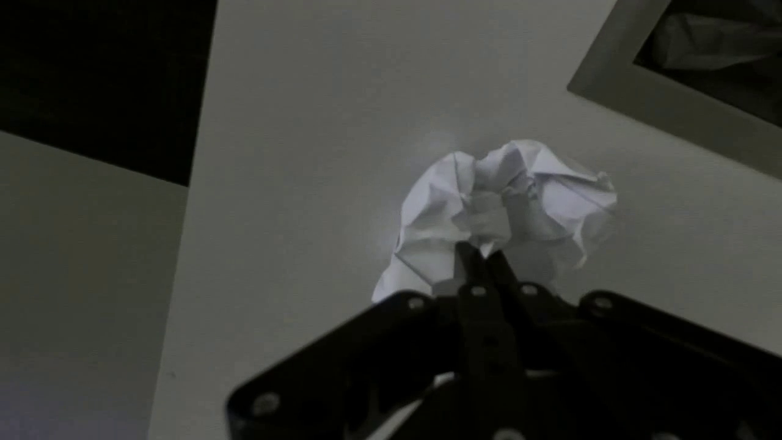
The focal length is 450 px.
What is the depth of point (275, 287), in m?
0.218
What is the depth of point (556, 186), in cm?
16.5
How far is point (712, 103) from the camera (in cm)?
17.6
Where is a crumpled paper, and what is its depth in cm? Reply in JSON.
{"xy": [489, 214], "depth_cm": 16.7}
